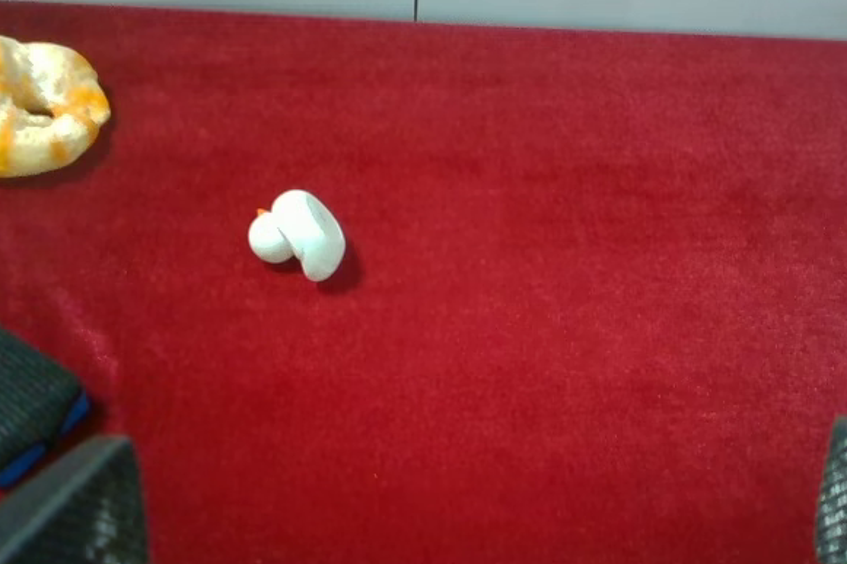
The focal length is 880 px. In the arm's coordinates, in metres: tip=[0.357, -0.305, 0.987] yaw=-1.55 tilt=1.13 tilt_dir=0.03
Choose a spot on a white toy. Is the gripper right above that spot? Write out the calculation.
White toy: pixel (299, 229)
Where the gripper would land: below the picture
Offset right in the picture ≈ -0.089 m
Offset up in the picture ≈ 0.272 m
Picture right, in the arm's axes = (cos(yaw), sin(yaw)) = (cos(-1.55), sin(-1.55)) = (0.021, -1.000)
Picture up, in the arm's axes = (-sin(yaw), cos(yaw)) = (1.000, 0.021)
Move = offset right × picture right + offset up × picture up = -0.089 × (0.021, -1.000) + 0.272 × (1.000, 0.021) = (0.270, 0.095) m
Target = tip + move = (0.357, -0.305) + (0.270, 0.095) = (0.627, -0.210) m
Length of the move = √(0.270² + 0.095²) = 0.286 m
Lined up (within 0.02 m)? 0.286 ≥ 0.02, so no
